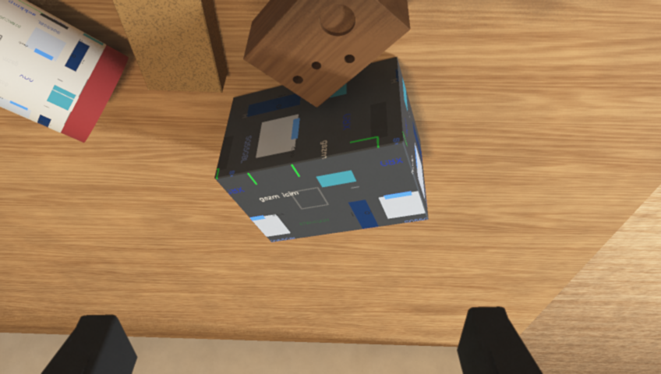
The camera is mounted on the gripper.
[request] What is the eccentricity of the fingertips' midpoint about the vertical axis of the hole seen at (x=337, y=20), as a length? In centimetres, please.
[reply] roughly 3.0 cm
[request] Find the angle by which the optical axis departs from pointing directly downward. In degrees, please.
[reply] roughly 54 degrees
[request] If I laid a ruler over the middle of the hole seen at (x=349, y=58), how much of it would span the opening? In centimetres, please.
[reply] roughly 0.6 cm
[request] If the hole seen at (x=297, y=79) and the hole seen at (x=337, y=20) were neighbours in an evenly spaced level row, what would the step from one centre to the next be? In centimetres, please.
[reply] roughly 4.9 cm
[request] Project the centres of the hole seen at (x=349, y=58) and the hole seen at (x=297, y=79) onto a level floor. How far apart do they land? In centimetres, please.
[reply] roughly 3.6 cm
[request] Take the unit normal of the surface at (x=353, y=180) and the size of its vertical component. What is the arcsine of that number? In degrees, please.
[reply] roughly 90 degrees
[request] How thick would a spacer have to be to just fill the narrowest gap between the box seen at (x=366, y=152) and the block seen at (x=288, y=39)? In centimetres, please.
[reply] roughly 0.5 cm
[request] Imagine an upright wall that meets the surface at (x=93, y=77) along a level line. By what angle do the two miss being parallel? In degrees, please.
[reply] roughly 24 degrees
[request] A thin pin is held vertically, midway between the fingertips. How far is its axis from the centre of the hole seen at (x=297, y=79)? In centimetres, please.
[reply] roughly 7.4 cm
